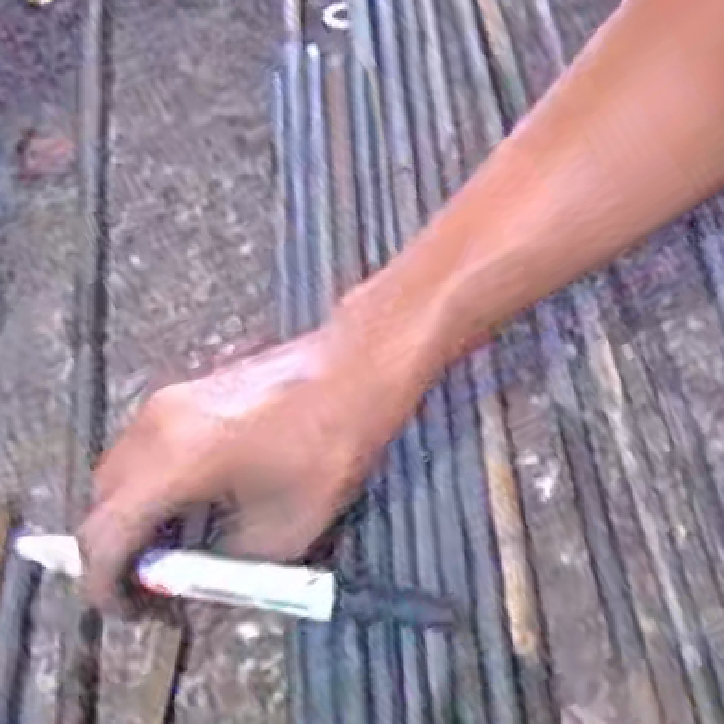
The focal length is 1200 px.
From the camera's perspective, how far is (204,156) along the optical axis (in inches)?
24.44

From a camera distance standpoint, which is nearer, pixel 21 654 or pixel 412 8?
pixel 21 654

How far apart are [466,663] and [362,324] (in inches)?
5.20

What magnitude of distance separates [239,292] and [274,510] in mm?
160

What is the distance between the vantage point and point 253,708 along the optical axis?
18.13 inches

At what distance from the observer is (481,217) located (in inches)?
17.31

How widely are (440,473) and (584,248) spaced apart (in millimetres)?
116

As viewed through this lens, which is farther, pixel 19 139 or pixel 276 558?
pixel 19 139

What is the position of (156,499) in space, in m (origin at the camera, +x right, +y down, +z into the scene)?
(-0.072, 0.048, 0.420)

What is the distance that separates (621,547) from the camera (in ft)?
1.609

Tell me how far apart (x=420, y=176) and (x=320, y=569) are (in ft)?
0.744

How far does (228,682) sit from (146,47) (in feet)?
1.213

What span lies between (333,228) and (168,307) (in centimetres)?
8.7

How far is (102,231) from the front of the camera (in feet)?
1.930

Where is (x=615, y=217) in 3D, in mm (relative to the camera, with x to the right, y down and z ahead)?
(93, -53, 440)

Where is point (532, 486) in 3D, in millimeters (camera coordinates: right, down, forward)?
(72, 52, 506)

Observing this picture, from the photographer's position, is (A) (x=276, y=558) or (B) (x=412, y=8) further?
(B) (x=412, y=8)

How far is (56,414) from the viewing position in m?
0.538

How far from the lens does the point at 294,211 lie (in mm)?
583

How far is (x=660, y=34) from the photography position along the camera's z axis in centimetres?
42.8

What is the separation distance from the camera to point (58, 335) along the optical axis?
1.822 feet
